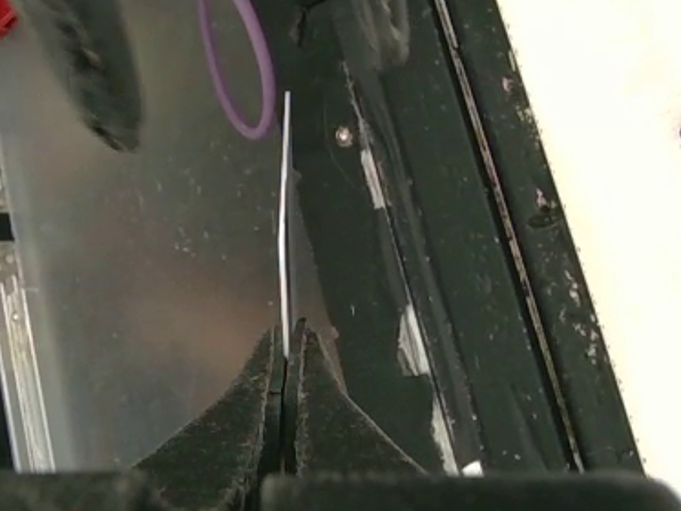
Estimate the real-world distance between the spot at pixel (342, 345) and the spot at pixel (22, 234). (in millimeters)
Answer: Roughly 419 millimetres.
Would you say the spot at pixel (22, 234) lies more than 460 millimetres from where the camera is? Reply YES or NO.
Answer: YES
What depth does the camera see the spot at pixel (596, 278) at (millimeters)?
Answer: Maybe 336 millimetres.
